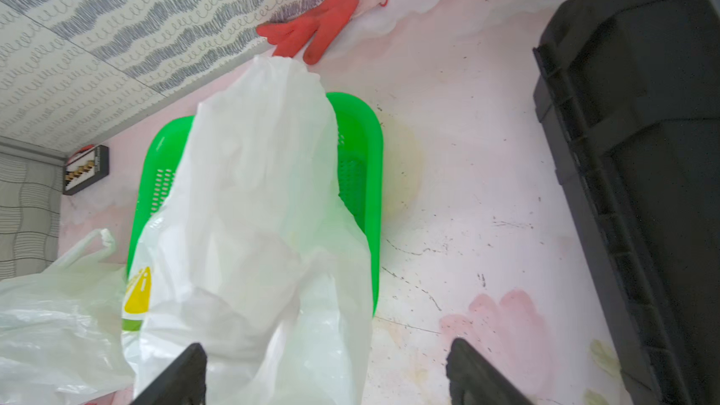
(1) If the centre marker had to be moved to sit on the white bag at x=30, y=347, should the marker go right or left?
Solution: left
(2) In photo terms, if a rope tied to the white bag at x=30, y=347 is pulled rightwards, does the white bag at x=30, y=347 move toward the centre or away from the centre?
Solution: toward the centre
